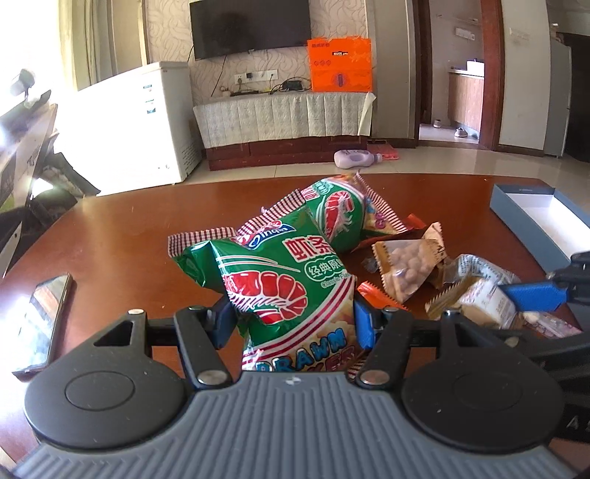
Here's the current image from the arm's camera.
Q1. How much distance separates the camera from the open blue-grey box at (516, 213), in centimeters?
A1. The camera is 28.6 centimeters from the open blue-grey box at (516, 213).

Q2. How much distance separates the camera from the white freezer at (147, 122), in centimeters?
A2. The camera is 146.4 centimeters from the white freezer at (147, 122).

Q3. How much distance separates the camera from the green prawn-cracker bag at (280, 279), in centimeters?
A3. The camera is 11.6 centimeters from the green prawn-cracker bag at (280, 279).

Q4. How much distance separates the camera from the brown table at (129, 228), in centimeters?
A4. The camera is 38.5 centimeters from the brown table at (129, 228).

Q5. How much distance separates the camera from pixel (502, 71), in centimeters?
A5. The camera is 164.7 centimeters from pixel (502, 71).

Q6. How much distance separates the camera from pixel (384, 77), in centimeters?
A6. The camera is 182.4 centimeters from pixel (384, 77).

